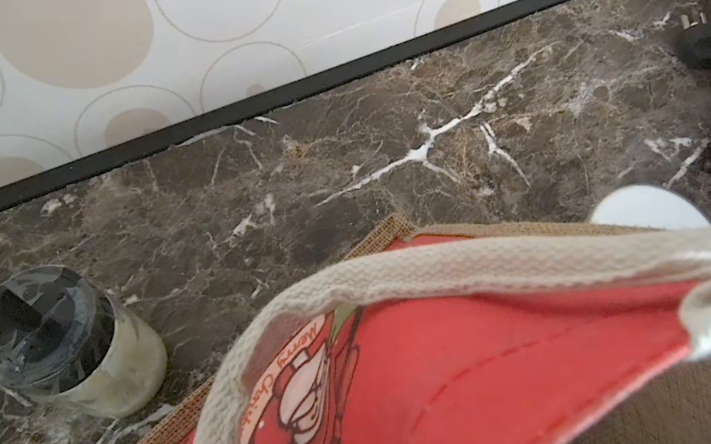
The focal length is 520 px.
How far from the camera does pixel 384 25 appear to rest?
516 millimetres

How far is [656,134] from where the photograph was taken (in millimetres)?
457

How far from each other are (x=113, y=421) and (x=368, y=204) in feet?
0.774

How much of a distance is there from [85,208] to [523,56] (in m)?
0.416

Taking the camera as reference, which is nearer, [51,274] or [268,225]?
[51,274]

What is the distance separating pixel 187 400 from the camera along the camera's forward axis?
0.370 meters

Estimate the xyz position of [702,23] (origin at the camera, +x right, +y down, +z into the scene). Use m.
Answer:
(0.335, -0.180, 0.473)

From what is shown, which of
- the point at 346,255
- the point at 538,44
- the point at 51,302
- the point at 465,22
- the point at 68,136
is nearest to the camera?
the point at 51,302

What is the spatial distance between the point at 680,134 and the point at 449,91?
0.215 meters

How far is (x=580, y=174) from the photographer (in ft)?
1.456

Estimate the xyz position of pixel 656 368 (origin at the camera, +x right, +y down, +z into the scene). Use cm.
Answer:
(4.4, 2.0, 7.2)

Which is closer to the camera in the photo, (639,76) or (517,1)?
(639,76)

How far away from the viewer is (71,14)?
392mm

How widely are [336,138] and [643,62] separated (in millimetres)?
313

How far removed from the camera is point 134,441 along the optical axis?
0.370m

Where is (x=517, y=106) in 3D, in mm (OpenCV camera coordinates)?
(154, -101, 475)

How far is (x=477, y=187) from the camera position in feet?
1.450

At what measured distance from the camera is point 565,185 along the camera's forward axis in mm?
439

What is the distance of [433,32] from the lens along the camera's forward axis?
0.539 meters

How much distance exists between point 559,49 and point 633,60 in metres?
0.074

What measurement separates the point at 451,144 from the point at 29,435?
37.6cm

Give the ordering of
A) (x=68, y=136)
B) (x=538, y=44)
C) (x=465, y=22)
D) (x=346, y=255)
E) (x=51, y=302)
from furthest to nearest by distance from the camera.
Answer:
(x=465, y=22)
(x=538, y=44)
(x=68, y=136)
(x=346, y=255)
(x=51, y=302)
